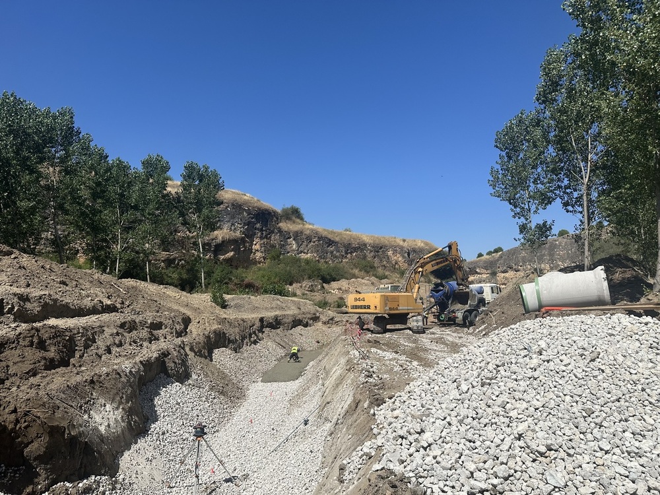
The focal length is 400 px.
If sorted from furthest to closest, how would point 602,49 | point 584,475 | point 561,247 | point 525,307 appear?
point 561,247
point 602,49
point 525,307
point 584,475

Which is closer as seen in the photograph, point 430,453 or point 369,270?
point 430,453

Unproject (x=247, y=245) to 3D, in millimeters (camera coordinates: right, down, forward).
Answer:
(-10549, -297, 51375)

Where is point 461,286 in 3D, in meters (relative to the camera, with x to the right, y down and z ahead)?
(7.87, 2.36, 24.03)

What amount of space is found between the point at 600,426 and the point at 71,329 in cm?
1313

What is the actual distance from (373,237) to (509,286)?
39624 mm

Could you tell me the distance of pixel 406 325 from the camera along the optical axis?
21641 millimetres

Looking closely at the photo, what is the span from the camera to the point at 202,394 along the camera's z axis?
1478 centimetres

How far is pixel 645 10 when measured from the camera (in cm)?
1546

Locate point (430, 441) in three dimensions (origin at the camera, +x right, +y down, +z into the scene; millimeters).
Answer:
(1538, 2969, 6113)

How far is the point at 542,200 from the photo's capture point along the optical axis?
94.1ft

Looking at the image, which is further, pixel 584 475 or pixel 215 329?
pixel 215 329

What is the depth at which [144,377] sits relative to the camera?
41.8 ft

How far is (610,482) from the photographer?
482 cm

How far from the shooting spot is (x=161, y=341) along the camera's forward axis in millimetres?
15859

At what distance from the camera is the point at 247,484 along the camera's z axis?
32.4ft

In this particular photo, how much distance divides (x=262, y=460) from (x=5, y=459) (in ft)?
18.9

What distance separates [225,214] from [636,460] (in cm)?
4943

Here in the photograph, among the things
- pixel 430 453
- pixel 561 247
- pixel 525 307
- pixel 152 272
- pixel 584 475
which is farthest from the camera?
pixel 561 247

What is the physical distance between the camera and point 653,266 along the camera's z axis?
73.5 ft

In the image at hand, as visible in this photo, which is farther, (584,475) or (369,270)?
(369,270)

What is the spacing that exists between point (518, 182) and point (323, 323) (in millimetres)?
19258

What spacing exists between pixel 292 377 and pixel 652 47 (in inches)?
781
